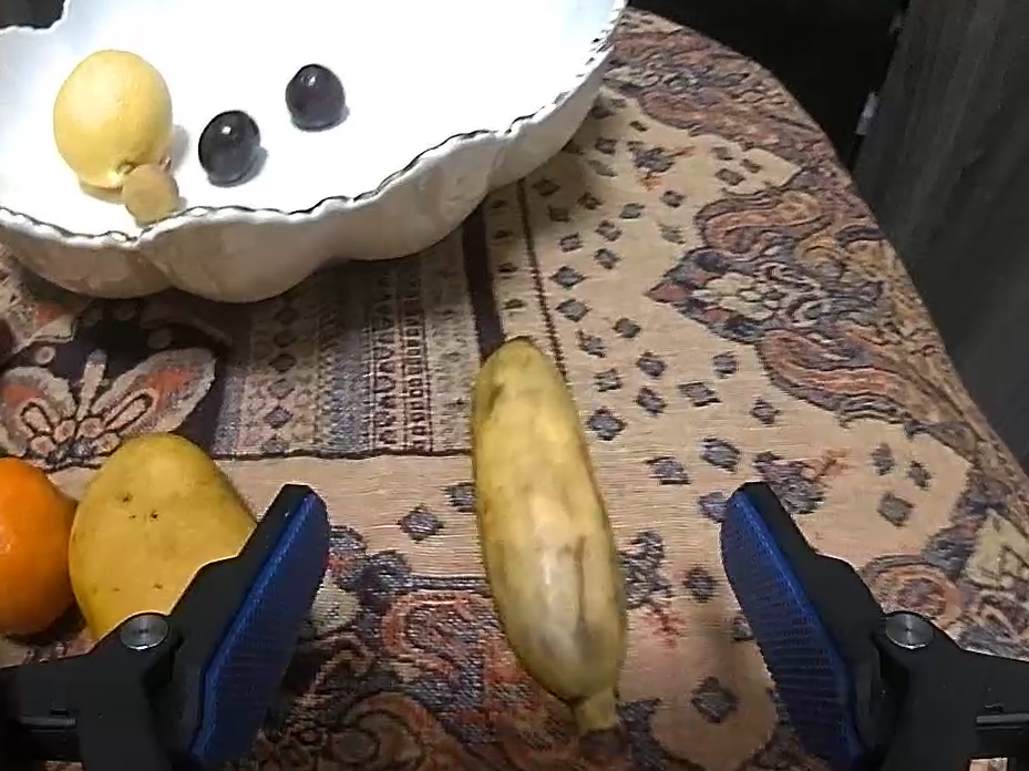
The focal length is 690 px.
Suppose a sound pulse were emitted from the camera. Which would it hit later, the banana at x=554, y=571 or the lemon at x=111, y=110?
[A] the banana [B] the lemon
B
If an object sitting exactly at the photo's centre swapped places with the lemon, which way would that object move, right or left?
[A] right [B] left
B
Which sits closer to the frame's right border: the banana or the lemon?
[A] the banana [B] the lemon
A
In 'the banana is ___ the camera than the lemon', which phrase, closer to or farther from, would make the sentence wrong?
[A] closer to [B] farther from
B
